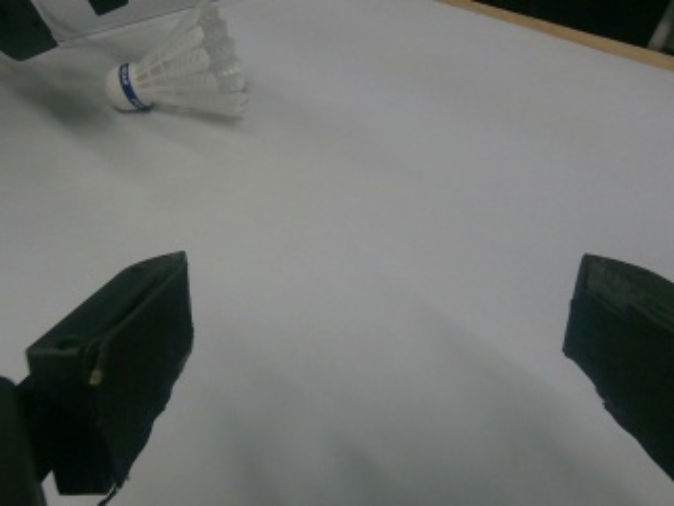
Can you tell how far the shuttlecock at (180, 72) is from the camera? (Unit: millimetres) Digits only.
252
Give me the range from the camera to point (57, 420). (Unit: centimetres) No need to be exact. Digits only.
6
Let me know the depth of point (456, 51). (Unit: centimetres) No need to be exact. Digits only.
36
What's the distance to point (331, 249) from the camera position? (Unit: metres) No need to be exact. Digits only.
0.20
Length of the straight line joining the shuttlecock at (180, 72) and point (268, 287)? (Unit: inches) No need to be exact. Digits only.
6
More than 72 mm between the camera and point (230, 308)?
Yes
